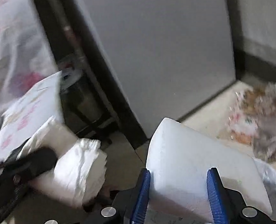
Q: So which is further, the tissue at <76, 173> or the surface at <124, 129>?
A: the surface at <124, 129>
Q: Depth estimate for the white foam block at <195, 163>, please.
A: 12.3 centimetres
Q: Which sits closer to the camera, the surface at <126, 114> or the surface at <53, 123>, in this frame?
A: the surface at <53, 123>
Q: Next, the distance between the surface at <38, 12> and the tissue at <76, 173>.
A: 63.2 centimetres
